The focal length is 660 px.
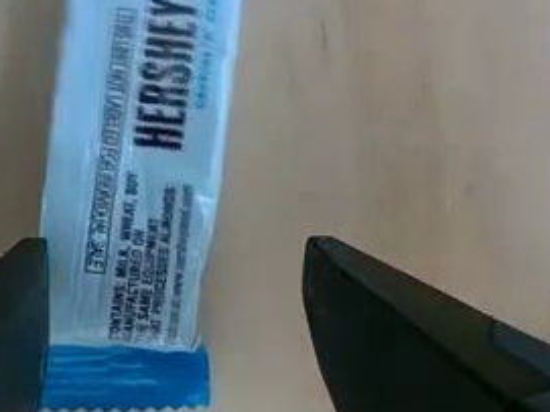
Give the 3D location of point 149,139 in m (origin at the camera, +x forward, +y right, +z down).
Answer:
(0.107, -0.021, -0.011)

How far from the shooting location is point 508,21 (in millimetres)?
133

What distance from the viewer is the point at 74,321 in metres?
0.107

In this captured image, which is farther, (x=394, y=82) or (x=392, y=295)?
(x=394, y=82)

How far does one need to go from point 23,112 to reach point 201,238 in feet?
0.133

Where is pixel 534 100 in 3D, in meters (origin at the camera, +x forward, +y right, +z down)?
(0.135, 0.047, -0.020)

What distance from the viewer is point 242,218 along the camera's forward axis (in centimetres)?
12.5

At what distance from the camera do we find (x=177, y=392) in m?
0.114

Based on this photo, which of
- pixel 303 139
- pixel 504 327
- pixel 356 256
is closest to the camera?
pixel 504 327

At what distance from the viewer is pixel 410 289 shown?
0.299ft

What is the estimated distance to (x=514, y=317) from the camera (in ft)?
0.451

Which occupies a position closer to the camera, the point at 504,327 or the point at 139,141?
the point at 504,327

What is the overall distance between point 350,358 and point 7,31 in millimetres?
80

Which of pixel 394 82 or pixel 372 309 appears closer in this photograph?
pixel 372 309

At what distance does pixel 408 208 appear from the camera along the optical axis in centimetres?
13.2

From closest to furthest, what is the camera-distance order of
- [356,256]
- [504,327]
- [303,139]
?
[504,327], [356,256], [303,139]

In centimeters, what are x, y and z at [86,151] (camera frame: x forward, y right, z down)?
(10.4, -3.1, -0.9)

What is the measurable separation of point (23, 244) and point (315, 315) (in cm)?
4.6

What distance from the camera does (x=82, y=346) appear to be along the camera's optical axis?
108 mm

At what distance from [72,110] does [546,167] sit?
8.9cm

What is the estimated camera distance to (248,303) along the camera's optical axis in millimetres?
127
